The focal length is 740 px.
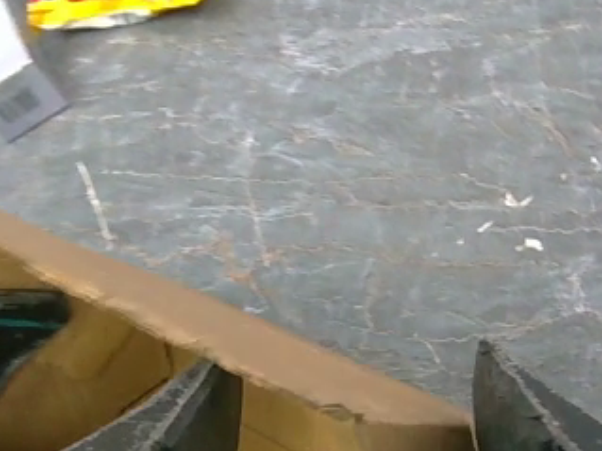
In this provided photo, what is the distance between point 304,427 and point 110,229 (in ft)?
0.547

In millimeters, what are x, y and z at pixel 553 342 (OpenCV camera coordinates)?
(102, 47, 287)

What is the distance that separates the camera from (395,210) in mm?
346

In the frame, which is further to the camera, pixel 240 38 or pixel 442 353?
pixel 240 38

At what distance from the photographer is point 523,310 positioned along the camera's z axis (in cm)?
29.8

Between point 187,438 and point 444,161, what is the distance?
0.269 metres

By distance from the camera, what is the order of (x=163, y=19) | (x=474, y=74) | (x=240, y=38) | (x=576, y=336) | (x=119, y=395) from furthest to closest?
(x=163, y=19) > (x=240, y=38) > (x=474, y=74) > (x=119, y=395) > (x=576, y=336)

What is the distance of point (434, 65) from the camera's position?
388mm

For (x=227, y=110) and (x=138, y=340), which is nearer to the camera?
(x=138, y=340)

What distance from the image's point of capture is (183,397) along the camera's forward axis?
4.54 inches

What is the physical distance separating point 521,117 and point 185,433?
0.290 m

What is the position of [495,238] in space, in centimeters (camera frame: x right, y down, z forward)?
(8.6, 0.6, 32.1)

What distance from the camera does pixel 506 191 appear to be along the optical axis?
33.2 cm

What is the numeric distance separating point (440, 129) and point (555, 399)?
26.7 centimetres

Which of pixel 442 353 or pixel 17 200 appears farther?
pixel 17 200

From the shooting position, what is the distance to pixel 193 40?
0.458 metres

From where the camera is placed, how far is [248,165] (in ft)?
1.276

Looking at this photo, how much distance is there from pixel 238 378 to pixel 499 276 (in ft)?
0.628

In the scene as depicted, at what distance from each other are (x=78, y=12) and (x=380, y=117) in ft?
0.717

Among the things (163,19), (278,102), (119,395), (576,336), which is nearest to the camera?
(576,336)

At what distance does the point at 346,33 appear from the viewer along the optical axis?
42.1cm

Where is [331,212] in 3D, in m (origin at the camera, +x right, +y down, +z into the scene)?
(0.015, -0.006, 0.357)

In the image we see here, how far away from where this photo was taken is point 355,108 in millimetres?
388
